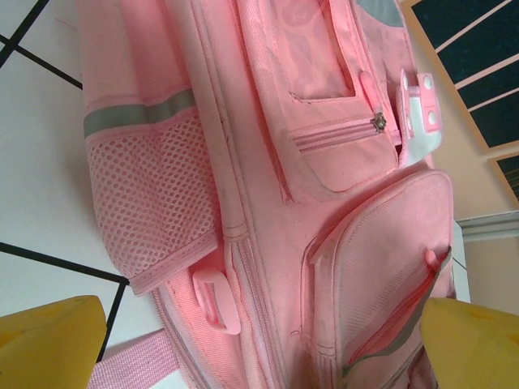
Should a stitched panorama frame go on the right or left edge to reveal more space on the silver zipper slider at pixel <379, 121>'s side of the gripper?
right

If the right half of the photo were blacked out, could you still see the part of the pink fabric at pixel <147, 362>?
yes

